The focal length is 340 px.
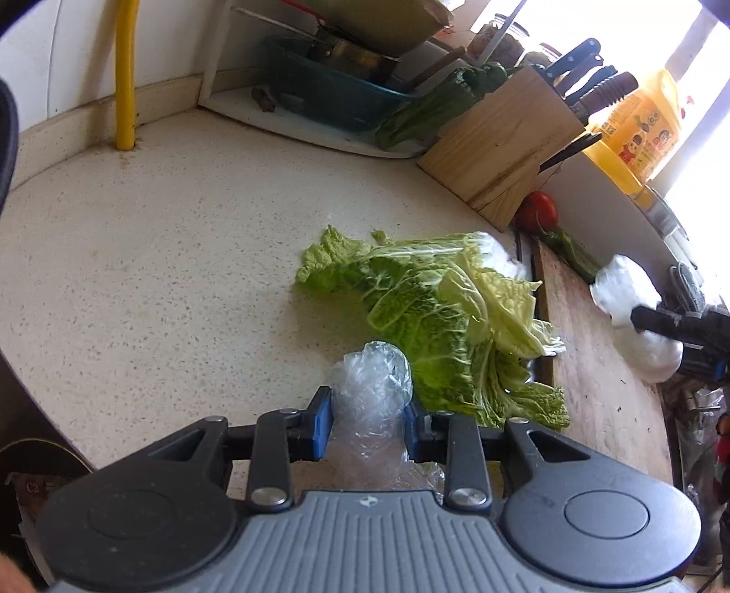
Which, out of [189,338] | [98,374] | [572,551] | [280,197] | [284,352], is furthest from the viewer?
[280,197]

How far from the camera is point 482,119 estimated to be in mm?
350

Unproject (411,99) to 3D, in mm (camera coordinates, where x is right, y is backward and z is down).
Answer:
(51, -335, -255)

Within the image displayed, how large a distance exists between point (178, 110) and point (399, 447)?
14.83 inches

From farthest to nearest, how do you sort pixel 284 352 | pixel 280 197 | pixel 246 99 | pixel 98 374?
pixel 246 99
pixel 280 197
pixel 284 352
pixel 98 374

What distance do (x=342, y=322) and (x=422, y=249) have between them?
0.252 ft

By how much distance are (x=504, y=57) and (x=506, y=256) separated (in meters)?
0.348

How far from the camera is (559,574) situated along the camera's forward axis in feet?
0.124

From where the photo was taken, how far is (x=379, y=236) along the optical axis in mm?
279

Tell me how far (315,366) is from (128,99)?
0.263 meters

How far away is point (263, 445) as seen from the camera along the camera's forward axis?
7.9 cm

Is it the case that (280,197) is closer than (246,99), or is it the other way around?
(280,197)

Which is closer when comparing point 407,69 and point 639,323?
point 639,323

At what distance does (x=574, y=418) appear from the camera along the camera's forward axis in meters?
0.227

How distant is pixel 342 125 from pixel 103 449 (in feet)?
1.295

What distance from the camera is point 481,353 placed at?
0.210 metres

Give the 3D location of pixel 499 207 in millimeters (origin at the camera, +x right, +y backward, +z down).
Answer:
(172, -404, -145)

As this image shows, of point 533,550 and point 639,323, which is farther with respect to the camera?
point 639,323

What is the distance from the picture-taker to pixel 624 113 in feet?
1.073

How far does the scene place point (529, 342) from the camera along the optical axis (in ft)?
0.676

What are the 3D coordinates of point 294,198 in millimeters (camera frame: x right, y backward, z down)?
(-60, -266, -99)

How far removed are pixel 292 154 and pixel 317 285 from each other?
7.09 inches

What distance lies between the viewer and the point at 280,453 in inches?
3.00
